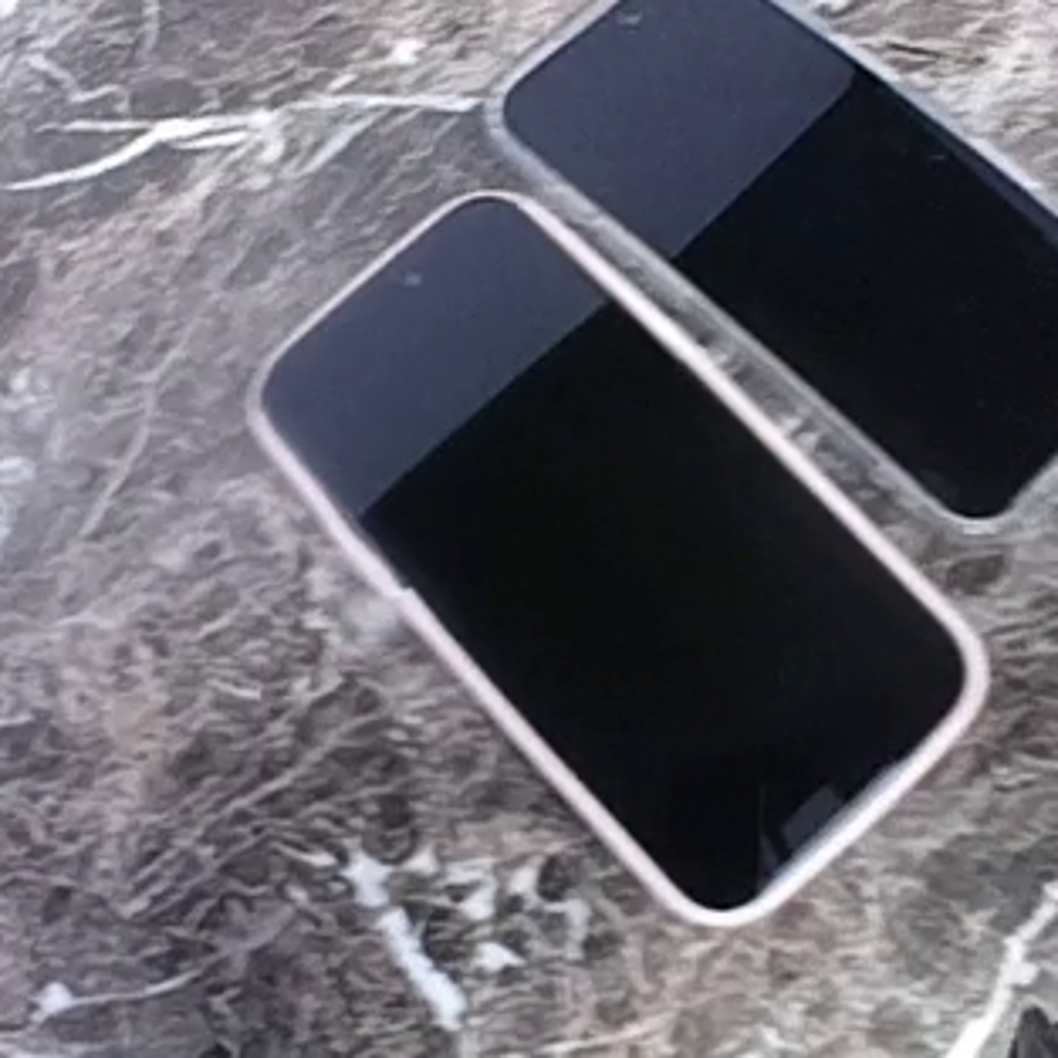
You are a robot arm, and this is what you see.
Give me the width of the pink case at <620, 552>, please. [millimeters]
76mm

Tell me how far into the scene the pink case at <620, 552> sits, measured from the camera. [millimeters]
219mm

